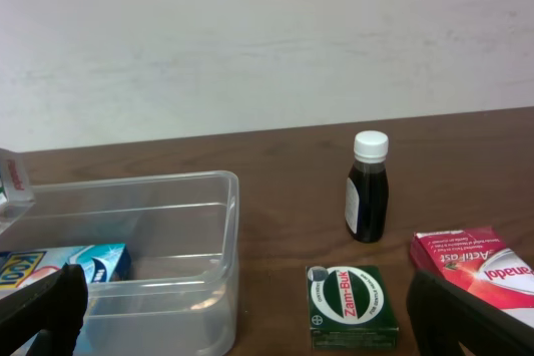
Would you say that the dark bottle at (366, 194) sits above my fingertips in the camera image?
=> Yes
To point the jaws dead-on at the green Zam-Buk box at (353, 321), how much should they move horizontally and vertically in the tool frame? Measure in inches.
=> right 3.1, then down 5.0
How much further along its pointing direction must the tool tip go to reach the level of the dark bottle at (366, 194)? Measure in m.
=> 0.204
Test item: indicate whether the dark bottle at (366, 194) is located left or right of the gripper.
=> right
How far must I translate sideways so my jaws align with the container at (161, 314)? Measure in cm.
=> left 5.4
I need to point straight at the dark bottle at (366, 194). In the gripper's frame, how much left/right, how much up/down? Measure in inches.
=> right 4.5, then down 3.0
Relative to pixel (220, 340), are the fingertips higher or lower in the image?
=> Higher
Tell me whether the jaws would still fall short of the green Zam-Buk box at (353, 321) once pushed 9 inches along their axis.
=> No
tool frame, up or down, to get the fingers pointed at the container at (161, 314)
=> down
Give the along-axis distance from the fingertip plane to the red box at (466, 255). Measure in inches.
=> 5.7
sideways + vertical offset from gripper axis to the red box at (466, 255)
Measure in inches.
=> right 7.1, then down 4.0
